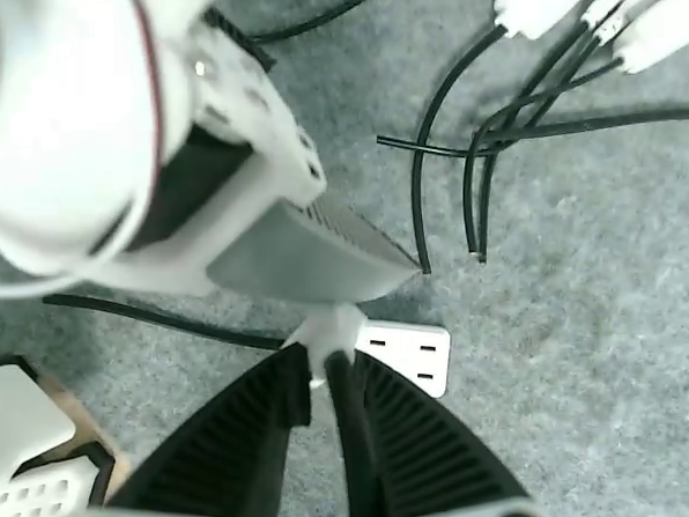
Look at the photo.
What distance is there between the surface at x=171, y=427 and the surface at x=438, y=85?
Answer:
200 mm
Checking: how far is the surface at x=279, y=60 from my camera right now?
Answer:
249 mm
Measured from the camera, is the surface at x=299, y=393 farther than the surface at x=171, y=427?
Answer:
no
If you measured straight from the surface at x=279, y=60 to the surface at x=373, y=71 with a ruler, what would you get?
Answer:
45 mm
